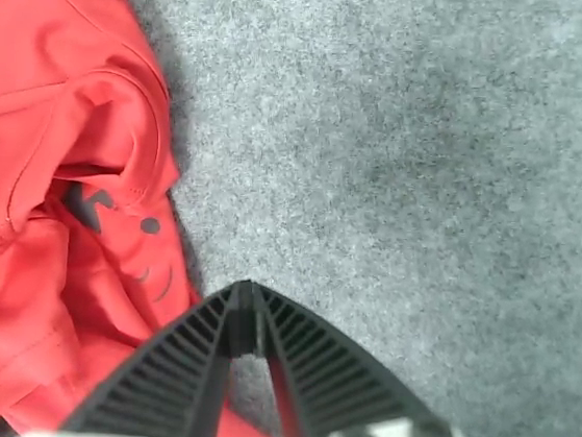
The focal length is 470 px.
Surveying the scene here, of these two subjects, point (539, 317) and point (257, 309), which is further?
point (539, 317)

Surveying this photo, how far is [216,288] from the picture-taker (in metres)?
0.238

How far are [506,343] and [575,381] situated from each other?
32 millimetres

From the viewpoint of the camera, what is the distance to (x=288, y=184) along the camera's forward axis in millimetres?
235

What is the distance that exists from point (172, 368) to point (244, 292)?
0.115ft

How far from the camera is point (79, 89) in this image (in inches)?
7.84

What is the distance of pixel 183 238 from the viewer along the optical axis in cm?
24.2

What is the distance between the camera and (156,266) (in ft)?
0.742

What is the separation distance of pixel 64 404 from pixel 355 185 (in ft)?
0.536

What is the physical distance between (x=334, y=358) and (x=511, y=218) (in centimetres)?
15.8

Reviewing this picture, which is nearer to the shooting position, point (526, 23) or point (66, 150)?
point (66, 150)

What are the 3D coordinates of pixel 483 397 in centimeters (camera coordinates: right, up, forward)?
(8.7, -8.1, 21.6)

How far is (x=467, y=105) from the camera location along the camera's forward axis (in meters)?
0.223

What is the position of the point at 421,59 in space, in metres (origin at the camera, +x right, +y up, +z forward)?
(0.062, 0.076, 0.227)

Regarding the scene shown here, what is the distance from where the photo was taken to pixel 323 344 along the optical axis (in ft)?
0.326

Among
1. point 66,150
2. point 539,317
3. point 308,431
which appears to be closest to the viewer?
point 308,431

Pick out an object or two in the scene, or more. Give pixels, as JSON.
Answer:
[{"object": "red shirt", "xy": [54, 171]}]

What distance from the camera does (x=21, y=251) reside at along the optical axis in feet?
0.673
